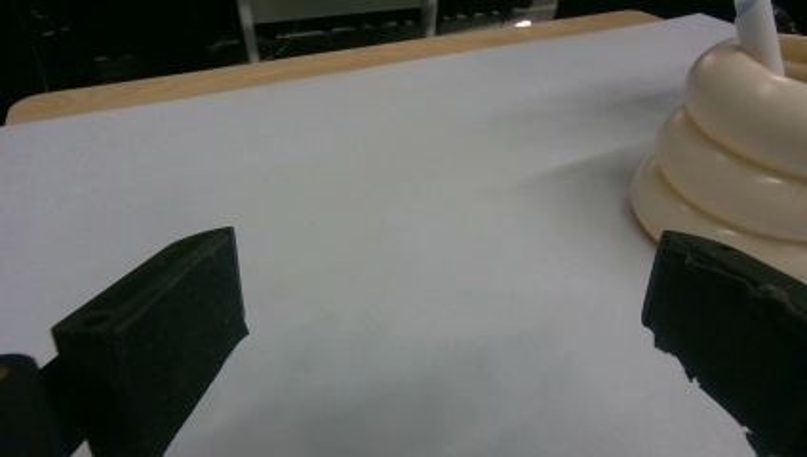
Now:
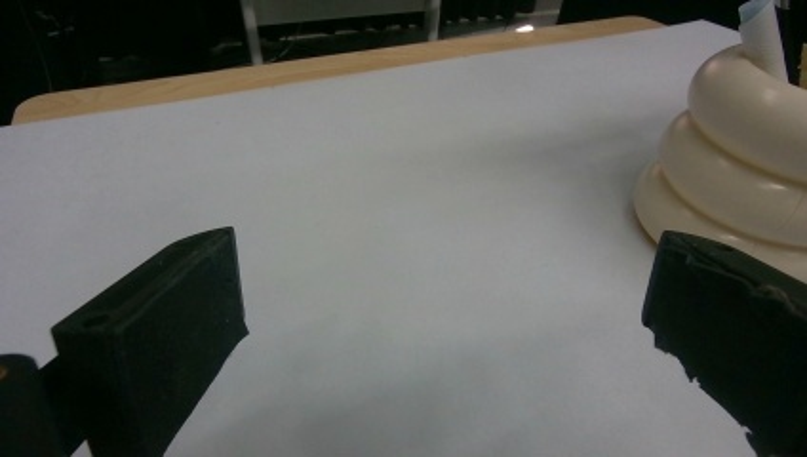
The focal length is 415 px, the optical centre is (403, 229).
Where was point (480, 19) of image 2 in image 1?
[477, 15]
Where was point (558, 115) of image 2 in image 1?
[555, 110]
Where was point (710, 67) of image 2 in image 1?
[706, 60]
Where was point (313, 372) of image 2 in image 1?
[308, 371]
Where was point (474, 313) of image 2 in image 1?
[471, 310]
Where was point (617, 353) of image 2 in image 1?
[614, 349]
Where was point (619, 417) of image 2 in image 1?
[616, 414]
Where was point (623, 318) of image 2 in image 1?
[621, 315]
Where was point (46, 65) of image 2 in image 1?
[42, 65]
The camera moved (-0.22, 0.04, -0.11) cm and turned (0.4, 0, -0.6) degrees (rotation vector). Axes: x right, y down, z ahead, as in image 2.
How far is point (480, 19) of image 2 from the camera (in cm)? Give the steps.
In image 1: (477, 15)
Lens distortion: small
With the camera's turn undone = (477, 15) rotated by (-0.4, 0, 0.6) degrees = (479, 19)
Disparity in x = 479 - 480 = -1 px, too small to triangulate
Depth by eye ~ 228.4 cm
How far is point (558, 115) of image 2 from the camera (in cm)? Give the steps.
In image 1: (555, 110)
Lens distortion: small
With the camera's turn undone = (555, 110) rotated by (-0.4, 0, 0.6) degrees = (556, 115)
Disparity in x = 556 - 558 = -2 px, too small to triangulate
Depth by eye ~ 35.0 cm
